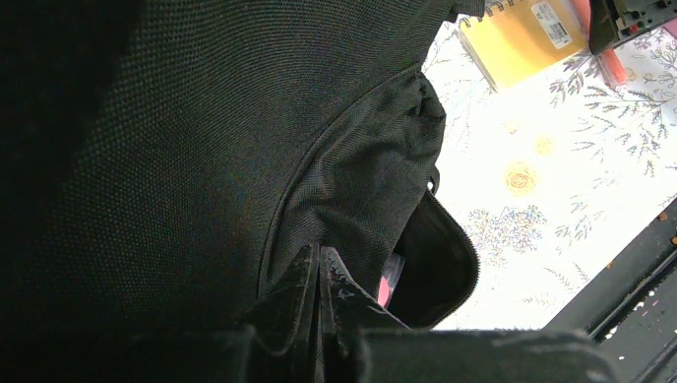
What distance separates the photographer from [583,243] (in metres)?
0.391

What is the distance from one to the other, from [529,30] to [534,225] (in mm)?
197

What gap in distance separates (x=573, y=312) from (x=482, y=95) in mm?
218

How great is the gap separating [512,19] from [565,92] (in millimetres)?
90

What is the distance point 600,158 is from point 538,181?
6.7 cm

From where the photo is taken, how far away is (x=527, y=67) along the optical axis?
1.387 ft

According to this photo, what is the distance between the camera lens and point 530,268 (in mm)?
385

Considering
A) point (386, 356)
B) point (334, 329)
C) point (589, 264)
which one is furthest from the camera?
point (589, 264)

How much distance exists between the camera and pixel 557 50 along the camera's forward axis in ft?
1.396

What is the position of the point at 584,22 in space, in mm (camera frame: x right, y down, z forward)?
(247, -170, 433)

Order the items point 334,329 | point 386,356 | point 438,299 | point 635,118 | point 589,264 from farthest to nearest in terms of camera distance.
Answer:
point 635,118 > point 589,264 > point 438,299 > point 334,329 > point 386,356

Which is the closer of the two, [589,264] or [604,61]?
[589,264]

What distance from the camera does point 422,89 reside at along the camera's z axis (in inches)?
9.36

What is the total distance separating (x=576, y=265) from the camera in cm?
38.7

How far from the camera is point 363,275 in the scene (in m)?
0.206

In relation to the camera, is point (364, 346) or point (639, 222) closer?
point (364, 346)

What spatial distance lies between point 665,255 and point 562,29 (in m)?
0.238

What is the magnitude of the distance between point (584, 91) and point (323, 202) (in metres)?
0.352

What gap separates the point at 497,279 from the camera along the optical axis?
1.251ft

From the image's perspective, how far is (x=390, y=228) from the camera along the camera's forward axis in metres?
0.210

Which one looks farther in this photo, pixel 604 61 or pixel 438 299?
pixel 604 61

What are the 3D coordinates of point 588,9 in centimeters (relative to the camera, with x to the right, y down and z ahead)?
(25.3, -18.4, 43.7)

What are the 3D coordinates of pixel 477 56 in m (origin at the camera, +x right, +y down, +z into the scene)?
(0.138, -0.134, 0.427)
